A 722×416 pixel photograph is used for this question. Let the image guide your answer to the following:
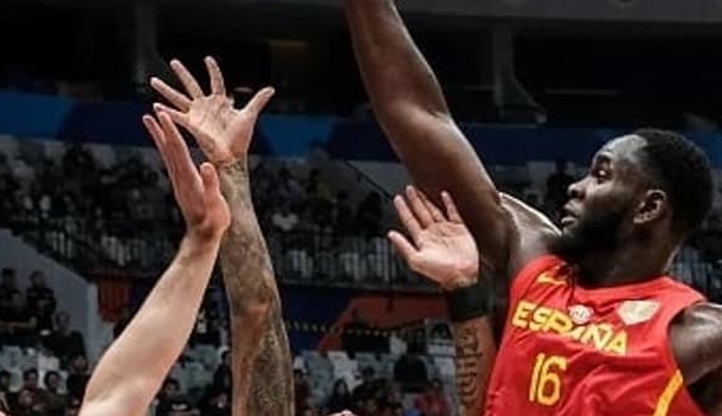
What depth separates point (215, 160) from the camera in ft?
18.1

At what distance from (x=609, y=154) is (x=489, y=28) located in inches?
948

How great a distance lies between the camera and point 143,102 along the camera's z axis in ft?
83.9

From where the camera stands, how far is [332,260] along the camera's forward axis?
2467 centimetres

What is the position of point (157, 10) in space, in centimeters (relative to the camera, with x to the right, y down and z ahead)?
(-243, -236, 2754)

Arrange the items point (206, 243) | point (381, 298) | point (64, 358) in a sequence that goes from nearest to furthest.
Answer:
point (206, 243), point (64, 358), point (381, 298)

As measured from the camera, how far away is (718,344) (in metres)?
4.82

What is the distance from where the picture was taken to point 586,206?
5.01m

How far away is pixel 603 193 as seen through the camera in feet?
16.4

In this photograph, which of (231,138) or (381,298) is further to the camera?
(381,298)

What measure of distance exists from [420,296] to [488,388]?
19781 mm

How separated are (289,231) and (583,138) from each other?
14.0ft

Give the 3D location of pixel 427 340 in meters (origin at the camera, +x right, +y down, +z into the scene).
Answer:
(0.69, 1.36, 23.54)

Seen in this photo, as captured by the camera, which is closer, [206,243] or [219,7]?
[206,243]

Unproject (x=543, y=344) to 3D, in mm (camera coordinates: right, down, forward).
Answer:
(392, 293, 4932)

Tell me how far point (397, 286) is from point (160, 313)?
19.9 metres

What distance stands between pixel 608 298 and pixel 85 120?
20415 millimetres

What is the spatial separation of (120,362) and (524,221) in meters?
1.08

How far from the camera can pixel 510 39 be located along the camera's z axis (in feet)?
95.7

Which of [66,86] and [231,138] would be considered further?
[66,86]

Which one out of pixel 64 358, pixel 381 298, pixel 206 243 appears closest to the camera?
pixel 206 243

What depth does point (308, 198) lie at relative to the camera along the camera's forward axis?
2540 centimetres

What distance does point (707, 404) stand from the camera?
16.1ft
